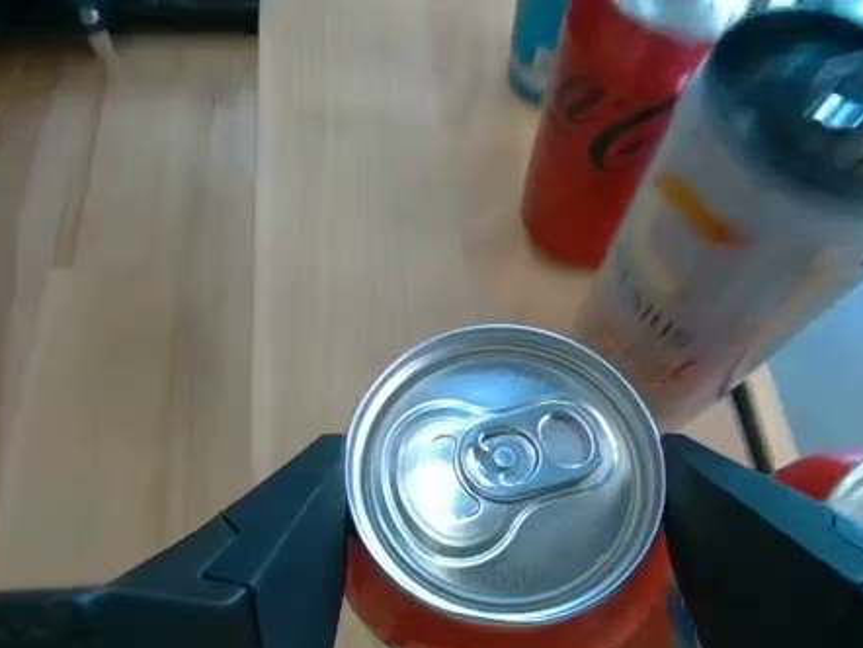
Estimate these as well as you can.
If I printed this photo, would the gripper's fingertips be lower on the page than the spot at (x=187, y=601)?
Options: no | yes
no
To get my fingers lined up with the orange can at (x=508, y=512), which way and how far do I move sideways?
Left 0.3 cm
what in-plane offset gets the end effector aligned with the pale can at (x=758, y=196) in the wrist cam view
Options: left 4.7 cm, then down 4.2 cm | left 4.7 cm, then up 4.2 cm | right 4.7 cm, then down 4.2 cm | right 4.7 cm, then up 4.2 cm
right 4.7 cm, then up 4.2 cm
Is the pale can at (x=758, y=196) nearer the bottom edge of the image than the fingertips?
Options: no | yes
no
